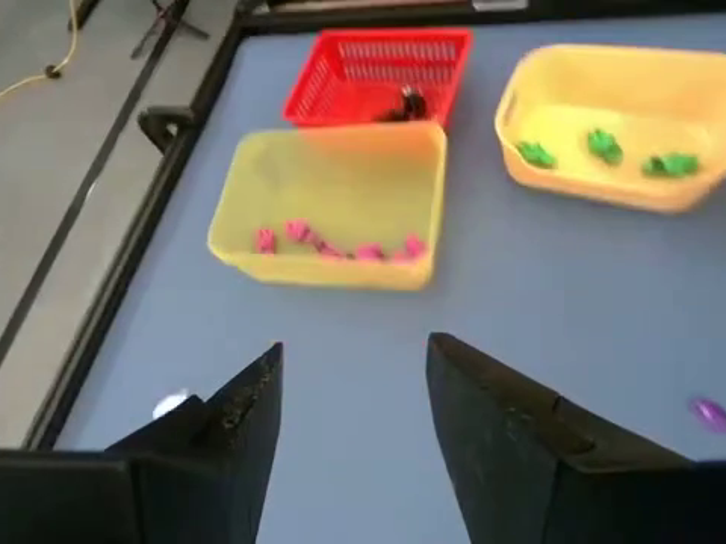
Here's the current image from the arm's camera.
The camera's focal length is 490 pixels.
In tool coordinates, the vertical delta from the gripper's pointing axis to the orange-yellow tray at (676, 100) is 5.6 cm up.
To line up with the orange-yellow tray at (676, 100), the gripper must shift right.
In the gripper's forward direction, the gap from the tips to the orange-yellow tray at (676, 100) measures 29.8 cm.
